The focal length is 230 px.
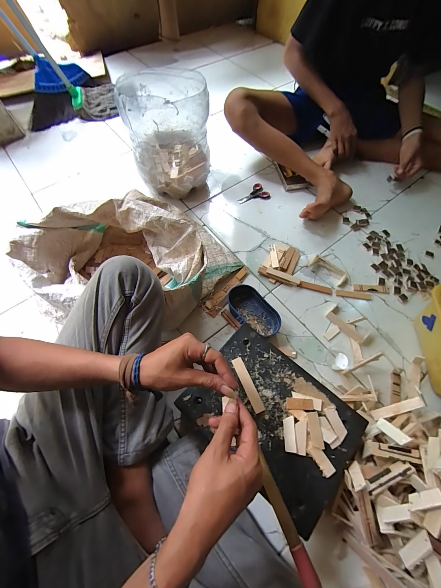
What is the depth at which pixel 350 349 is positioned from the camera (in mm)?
577

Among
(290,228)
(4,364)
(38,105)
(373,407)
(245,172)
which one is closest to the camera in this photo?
(4,364)

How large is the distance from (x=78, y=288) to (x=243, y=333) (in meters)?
0.39

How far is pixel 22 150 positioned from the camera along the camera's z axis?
902mm

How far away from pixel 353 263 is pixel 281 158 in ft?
1.38

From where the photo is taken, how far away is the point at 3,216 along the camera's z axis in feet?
3.18

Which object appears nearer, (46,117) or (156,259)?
(156,259)

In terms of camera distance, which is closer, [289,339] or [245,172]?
[289,339]

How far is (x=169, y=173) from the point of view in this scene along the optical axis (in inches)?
28.22

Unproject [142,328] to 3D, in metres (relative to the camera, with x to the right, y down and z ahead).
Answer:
(-0.144, 0.064, 0.426)

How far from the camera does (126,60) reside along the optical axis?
1072 mm

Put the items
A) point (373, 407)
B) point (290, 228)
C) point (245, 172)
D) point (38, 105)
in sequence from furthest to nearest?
point (38, 105) > point (245, 172) > point (290, 228) > point (373, 407)

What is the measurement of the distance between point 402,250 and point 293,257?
34.1 centimetres

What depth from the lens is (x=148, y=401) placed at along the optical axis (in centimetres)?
42.1

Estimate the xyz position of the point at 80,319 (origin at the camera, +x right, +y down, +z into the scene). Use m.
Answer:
(-0.247, 0.045, 0.406)

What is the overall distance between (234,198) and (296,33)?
517 mm

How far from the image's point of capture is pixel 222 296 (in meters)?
0.64

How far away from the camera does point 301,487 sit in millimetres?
360

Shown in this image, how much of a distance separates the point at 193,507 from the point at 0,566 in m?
0.20

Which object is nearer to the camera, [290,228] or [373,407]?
[373,407]

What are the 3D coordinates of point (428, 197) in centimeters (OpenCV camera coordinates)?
(72.5, -33.6, 80.5)

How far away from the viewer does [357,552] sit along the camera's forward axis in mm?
415

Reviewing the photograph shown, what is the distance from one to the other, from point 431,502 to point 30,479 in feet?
1.80
